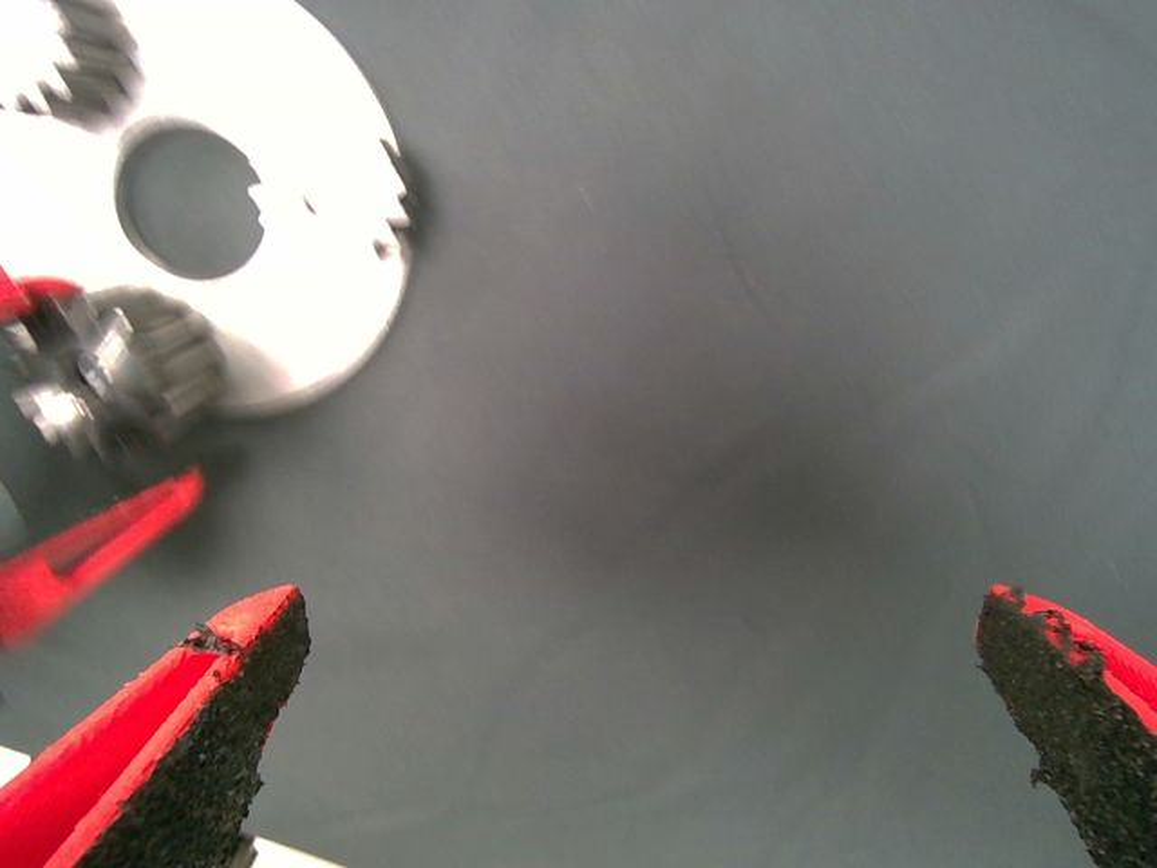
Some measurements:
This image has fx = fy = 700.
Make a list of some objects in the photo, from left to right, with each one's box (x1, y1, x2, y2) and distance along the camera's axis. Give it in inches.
- red plier: [0, 269, 204, 646], 7.3 in
- white plastic disc: [0, 0, 407, 412], 8.7 in
- black ridged knob: [5, 289, 224, 459], 7.8 in

